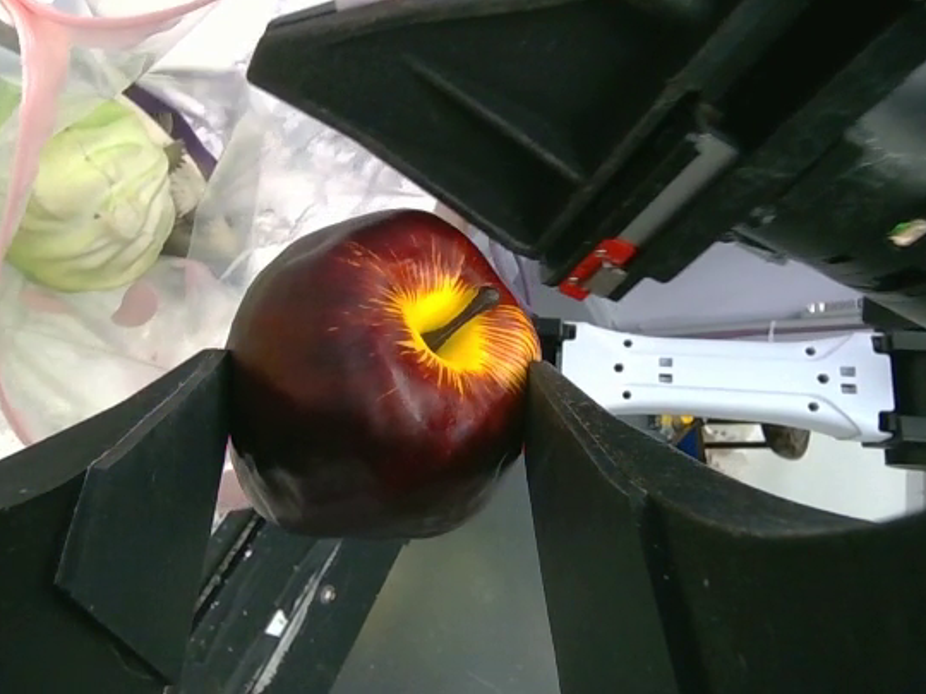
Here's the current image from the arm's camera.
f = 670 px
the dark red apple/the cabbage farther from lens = cabbage
